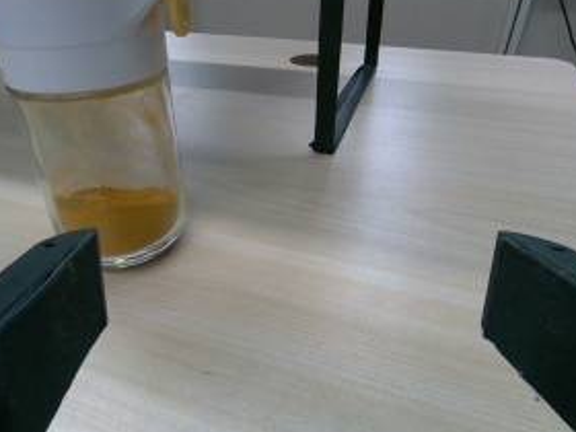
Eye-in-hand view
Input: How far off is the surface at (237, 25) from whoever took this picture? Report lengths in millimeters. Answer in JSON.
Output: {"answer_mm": 1649}
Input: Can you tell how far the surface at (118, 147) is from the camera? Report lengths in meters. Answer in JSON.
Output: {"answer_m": 0.204}
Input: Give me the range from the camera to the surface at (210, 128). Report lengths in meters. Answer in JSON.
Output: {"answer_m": 0.399}
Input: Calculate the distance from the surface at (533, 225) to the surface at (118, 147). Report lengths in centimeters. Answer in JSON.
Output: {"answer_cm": 25.0}
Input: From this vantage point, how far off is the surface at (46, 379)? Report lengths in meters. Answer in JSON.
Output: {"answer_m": 0.069}
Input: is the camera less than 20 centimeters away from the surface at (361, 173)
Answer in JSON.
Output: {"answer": false}
